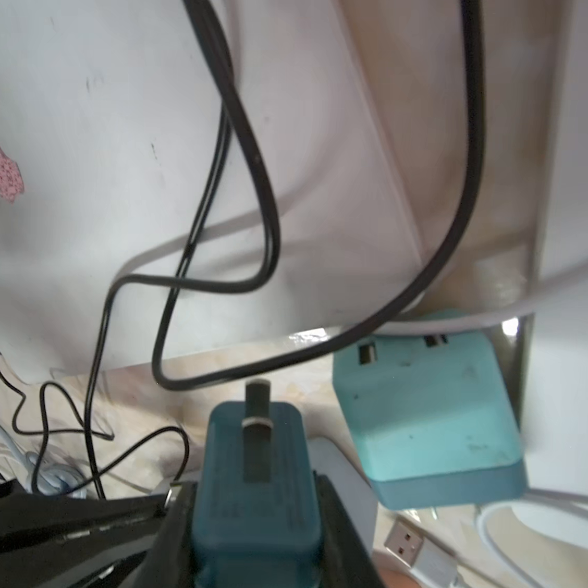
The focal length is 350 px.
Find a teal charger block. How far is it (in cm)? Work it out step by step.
Pixel: (423, 394)
Edge pixels: (414, 336), (441, 505)
Span in pixels = √((441 − 414)² + (505 − 336)²) = 171 px
True span ≈ 4.9 cm
Distance from the camera = focal length × true span ÷ span in pixels = 350 × 4.9 ÷ 171 = 10.0 cm
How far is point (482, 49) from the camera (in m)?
0.074
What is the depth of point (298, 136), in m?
0.092
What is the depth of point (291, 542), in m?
0.069
